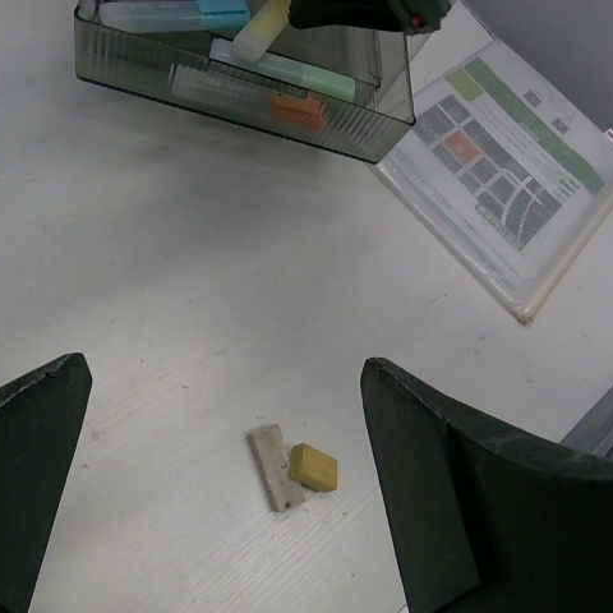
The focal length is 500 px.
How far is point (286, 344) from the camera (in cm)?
37.8
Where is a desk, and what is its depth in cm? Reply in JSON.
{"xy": [33, 217], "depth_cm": 35.8}
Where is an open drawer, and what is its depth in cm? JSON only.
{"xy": [134, 70], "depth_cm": 33.5}
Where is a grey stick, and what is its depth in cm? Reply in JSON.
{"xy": [273, 469], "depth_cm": 32.9}
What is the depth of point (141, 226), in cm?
38.1
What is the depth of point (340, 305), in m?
0.404
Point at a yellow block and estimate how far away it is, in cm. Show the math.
Position in the image: (312, 466)
Edge pixels: (289, 456), (338, 481)
Size in pixels = sqrt((338 - 289)^2 + (481 - 456)^2) = 55 px
True size: about 3.7 cm
Depth = focal length * true size / size in pixels = 500 * 3.7 / 55 = 33.6 cm
